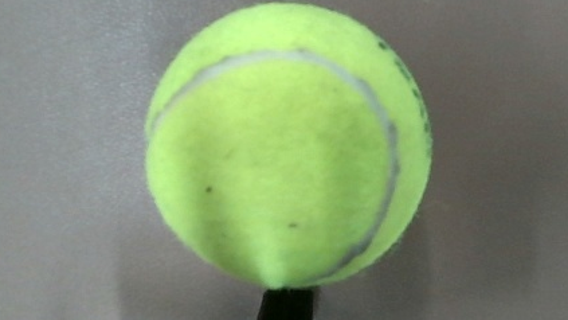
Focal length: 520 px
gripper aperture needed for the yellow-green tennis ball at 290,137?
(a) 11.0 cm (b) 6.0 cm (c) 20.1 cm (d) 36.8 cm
(b) 6.0 cm
